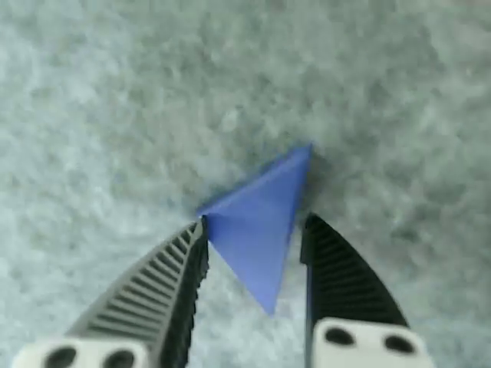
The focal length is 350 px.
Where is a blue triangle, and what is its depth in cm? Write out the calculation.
Location: (261, 203)
Endpoints: (202, 207), (291, 229)
Size in pixels = √((291 − 202)² + (229 − 207)²) = 92 px
Actual size ≈ 3.2 cm
Distance from the camera = focal length × actual size / size in pixels = 350 × 3.2 / 92 = 12.2 cm
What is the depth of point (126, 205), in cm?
12.4
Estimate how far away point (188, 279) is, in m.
0.099
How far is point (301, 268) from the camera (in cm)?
13.2
